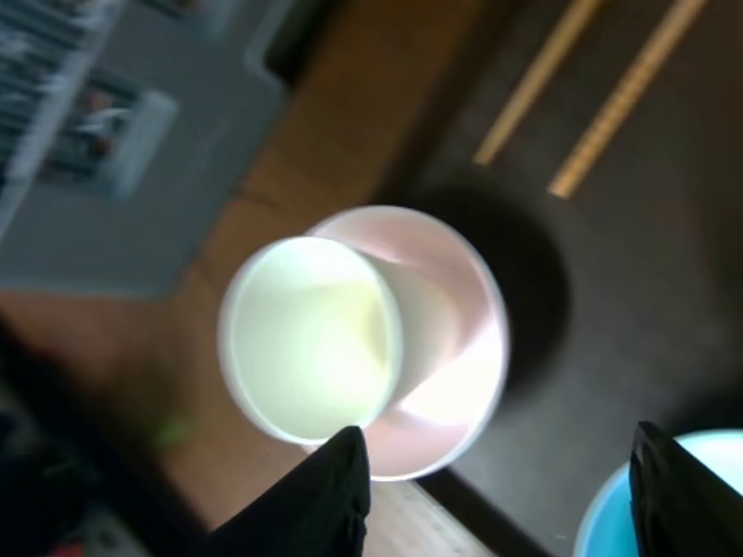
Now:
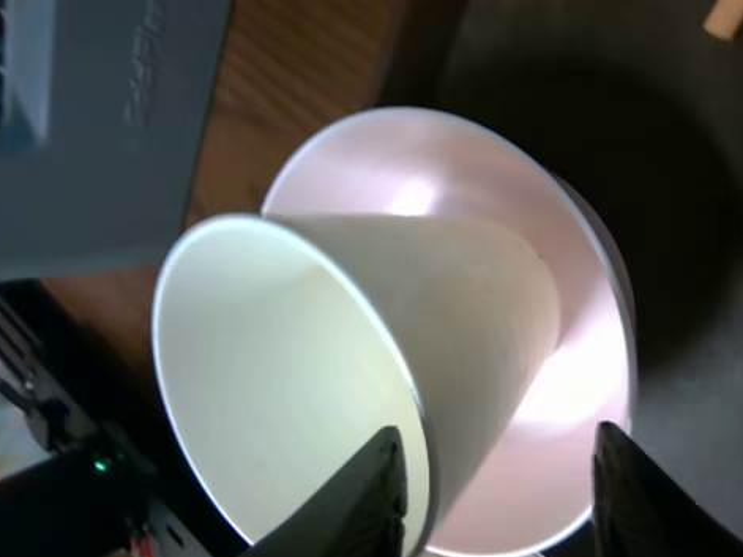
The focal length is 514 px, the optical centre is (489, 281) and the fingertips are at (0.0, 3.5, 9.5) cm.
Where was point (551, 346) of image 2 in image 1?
[447, 356]
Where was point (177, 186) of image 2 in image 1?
[187, 242]
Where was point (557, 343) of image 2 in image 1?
[453, 355]
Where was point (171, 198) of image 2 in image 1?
[179, 250]
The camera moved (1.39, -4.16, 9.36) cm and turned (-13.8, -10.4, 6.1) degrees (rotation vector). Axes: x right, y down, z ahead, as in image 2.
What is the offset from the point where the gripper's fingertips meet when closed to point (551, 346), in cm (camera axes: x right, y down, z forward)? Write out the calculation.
Match in image 1: (447, 356)
Lens distortion: small
Without the rotation = (447, 356) rotated by (13.8, 10.4, -6.1) degrees = (542, 230)
Disparity in y = 230 - 346 = -116 px
Pixels from centre = 230 - 281 = -51 px
Depth = (focal length · move down - pixels from centre · move ahead) / disparity = (514 · (-4.16) - (-51) · 9.36) / (-116) = (-2138.24 - (-477.36)) / (-116) = -1660.88 / (-116) = 14.3 cm
Right of the camera = (x - centre x) · depth / focal length = (551 - 489) · 14.3 / 514 = 1.7 cm
Down from the camera = (y - centre y) · depth / focal length = (346 - 281) · 14.3 / 514 = 1.8 cm
From the fingertips = (right, down, depth) - fingertips = (1.7, 1.8, 14.3) - (0.0, 3.5, 9.5) = (1.7, -1.7, 4.8) cm
Between the fingers? no
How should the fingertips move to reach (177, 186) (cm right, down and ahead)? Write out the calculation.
Match in image 1: (187, 242)
Lens distortion: small
Without the rotation = (187, 242) rotated by (13.8, 10.4, -6.1) degrees = (284, 148)
Disparity in x = 284 - 177 = 107 px
Pixels from centre = 284 - 489 = -205 px
Depth = (focal length · move right - pixels from centre · move ahead) / disparity = (514 · 1.39 - (-205) · 9.36) / 107 = (714.46 - (-1918.8)) / 107 = 2633.26 / 107 = 24.6 cm
Right of the camera ≈ -15.1 cm
Down from the camera ≈ -4.6 cm
From the fingertips = (right, down, depth) - fingertips = (-15.1, -4.6, 24.6) - (0.0, 3.5, 9.5) = (-15.1, -8.1, 15.1) cm
Between the fingers? no
